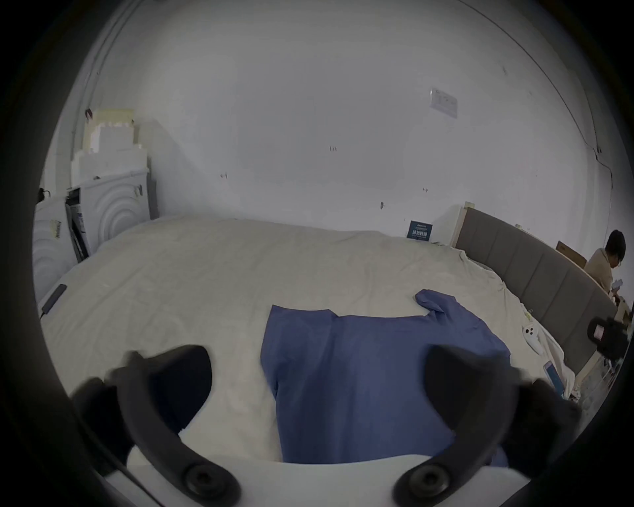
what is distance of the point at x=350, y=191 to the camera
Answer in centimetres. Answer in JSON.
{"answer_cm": 103.6}
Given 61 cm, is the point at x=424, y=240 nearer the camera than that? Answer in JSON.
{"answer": false}
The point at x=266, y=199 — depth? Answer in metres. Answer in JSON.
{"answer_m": 1.061}
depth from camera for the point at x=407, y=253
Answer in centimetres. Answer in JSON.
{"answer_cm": 85.2}
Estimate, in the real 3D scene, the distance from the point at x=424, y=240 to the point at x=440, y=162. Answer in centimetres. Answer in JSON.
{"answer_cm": 53.5}
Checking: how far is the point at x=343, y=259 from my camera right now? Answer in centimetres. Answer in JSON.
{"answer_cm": 71.4}
